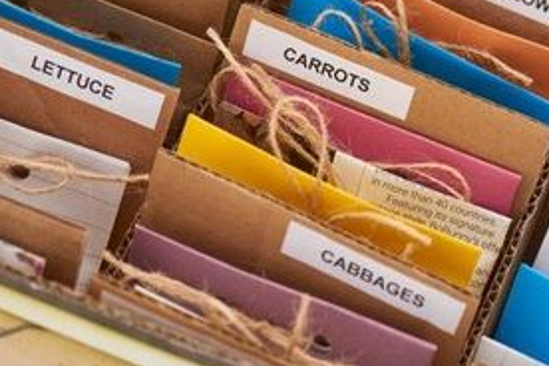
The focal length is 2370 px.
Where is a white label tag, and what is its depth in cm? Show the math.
Pixel: (372, 277)
Endpoints: (285, 235), (460, 319)
Size in the image = sqrt((460 - 285)^2 + (319 - 235)^2) = 194 px
True size ≈ 6.0 cm
Depth = focal length * true size / size in the image = 2370 * 6.0 / 194 = 73.3 cm
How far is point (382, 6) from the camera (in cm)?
80.9
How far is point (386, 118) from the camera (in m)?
0.79
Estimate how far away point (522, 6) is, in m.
0.82
